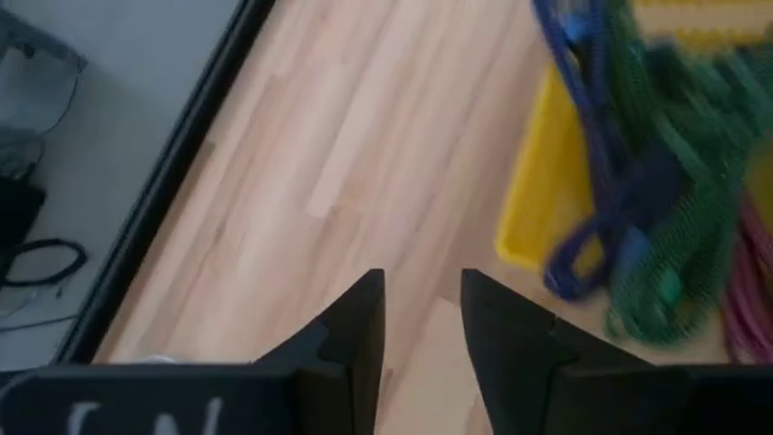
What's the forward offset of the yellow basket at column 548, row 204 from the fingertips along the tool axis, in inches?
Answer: 3.4 in
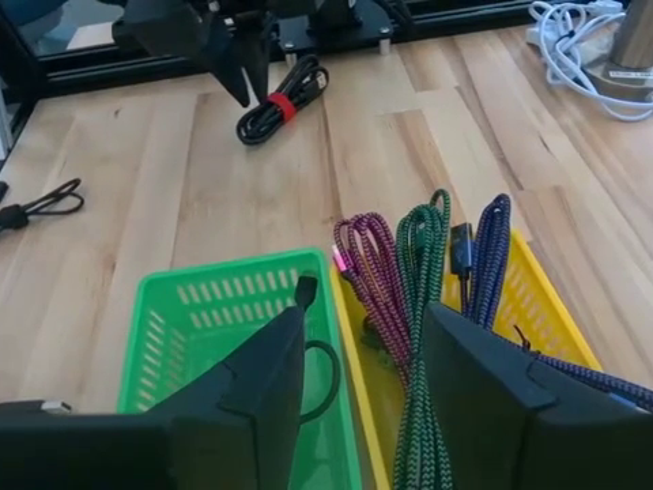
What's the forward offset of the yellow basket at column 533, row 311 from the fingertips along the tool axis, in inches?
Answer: 4.6 in
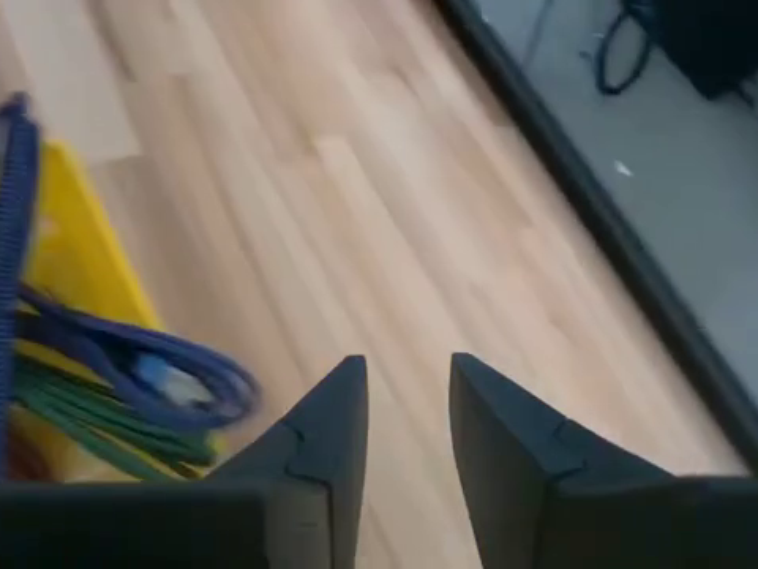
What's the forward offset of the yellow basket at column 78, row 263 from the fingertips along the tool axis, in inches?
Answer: 4.9 in
